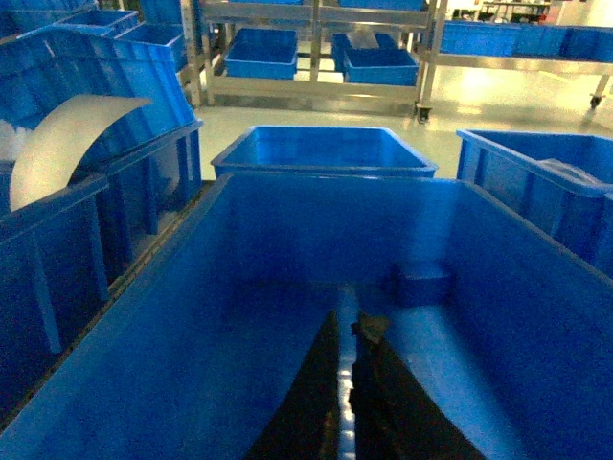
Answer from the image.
Prompt: Measure the surface at (439, 183) to the surface at (288, 158), straight line.
A. 0.510 m B. 0.128 m C. 0.256 m
Response: A

Prompt: How far into the scene is the surface at (439, 183), counting from the camera?
A. 0.246 m B. 0.492 m C. 0.123 m D. 0.061 m
Response: B

Prompt: Could you estimate how far the surface at (397, 287) is from the camera?
A. 0.176 m B. 0.105 m C. 0.501 m D. 0.297 m
Response: C

